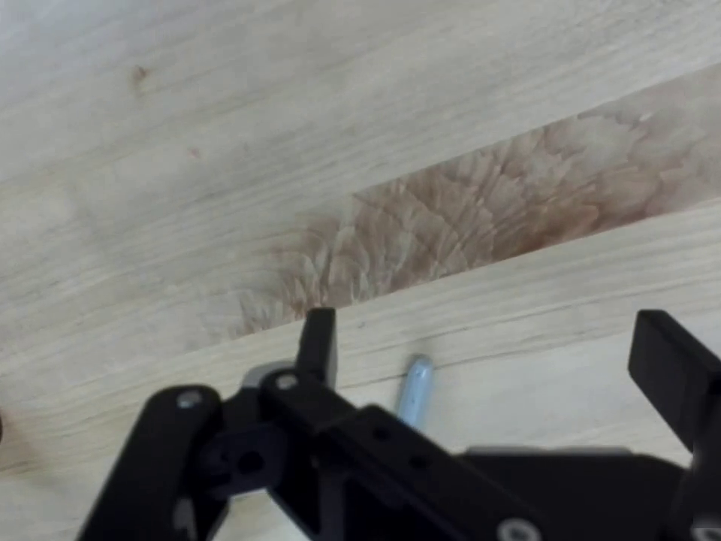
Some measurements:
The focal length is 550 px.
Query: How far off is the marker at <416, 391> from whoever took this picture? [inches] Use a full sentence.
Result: The marker at <416, 391> has a depth from the camera of 8.8 inches.
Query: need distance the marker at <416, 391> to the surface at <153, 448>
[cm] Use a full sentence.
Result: The vector from the marker at <416, 391> to the surface at <153, 448> has a length of 14.3 centimeters.
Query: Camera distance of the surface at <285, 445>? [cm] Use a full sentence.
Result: The surface at <285, 445> appears at a camera distance of 11.4 centimeters.
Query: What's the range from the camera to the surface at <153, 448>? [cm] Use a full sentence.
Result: The surface at <153, 448> has a depth from the camera of 9.5 centimeters.
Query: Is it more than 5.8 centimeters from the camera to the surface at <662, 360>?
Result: Yes.
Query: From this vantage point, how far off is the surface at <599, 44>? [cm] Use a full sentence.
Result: The range from the camera to the surface at <599, 44> is 16.7 centimeters.
